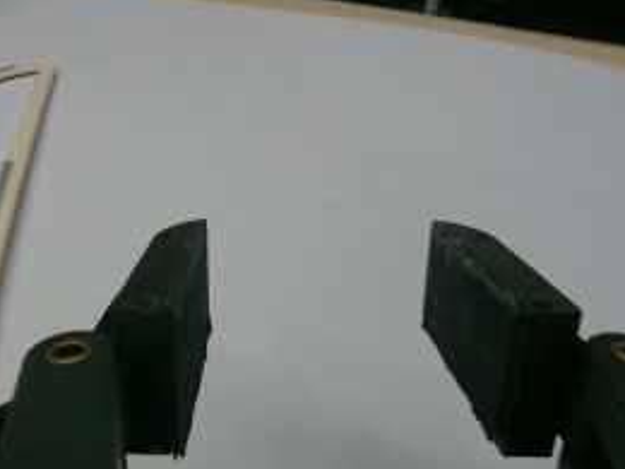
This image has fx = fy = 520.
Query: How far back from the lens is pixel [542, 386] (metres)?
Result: 0.075 m.
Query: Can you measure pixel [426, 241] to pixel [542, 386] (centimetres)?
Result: 18.0 cm.
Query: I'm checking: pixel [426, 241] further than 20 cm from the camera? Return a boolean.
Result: True
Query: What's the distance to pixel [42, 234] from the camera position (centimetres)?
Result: 24.5 cm.
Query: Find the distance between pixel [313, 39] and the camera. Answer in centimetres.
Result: 42.2 cm.
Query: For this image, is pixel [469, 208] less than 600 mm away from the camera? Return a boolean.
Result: True
